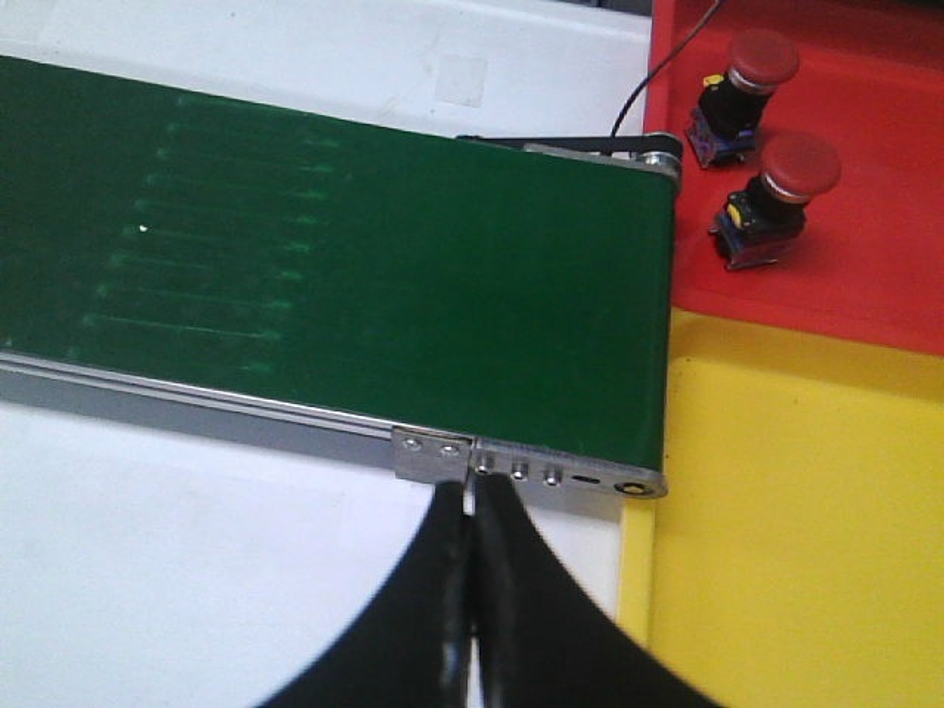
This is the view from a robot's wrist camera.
[request] If the image were cropped to keep only x >= width / 2, would the part of the red tray at (860, 279) be cut out?
[reply] no
[request] Seen through the back of a slide of this image, which side holds the yellow plastic tray at (785, 568), left or right?
[reply] left
